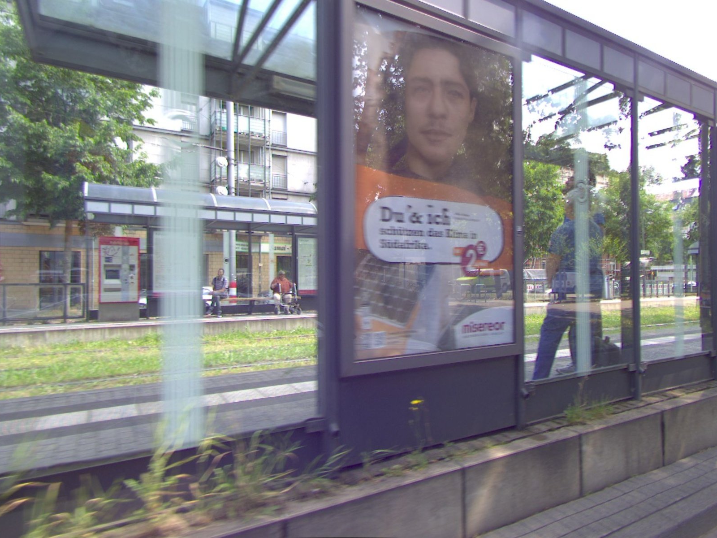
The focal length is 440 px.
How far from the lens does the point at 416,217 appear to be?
2442mm

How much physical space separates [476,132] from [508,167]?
31 centimetres

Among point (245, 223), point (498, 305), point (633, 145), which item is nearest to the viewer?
point (498, 305)

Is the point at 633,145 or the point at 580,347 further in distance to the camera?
the point at 633,145

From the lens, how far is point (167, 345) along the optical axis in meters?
8.39

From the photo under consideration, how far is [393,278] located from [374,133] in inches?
28.7

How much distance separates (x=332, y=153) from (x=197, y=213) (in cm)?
69

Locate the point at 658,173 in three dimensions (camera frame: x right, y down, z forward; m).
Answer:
(4.87, -1.49, 7.28)

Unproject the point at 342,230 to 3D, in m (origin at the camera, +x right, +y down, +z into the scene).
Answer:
(-0.08, -0.18, 2.15)

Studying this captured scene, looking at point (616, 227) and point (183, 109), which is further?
point (616, 227)

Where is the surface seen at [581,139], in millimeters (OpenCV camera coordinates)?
(1631, -906, 3264)

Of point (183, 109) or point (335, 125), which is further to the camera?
point (335, 125)

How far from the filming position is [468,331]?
2.67m

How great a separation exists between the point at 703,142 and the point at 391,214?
3.90m

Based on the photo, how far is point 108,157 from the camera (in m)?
18.6

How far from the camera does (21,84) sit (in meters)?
1.50

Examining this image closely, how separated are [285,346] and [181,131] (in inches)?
257

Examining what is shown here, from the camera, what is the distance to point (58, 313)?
10.6 metres

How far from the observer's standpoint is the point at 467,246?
268 centimetres

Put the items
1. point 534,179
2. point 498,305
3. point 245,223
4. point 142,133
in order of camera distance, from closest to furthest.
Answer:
point 142,133 → point 498,305 → point 245,223 → point 534,179

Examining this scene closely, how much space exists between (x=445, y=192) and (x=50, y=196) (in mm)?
1883

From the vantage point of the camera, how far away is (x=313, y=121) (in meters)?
2.09

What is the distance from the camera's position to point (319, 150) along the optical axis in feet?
6.91
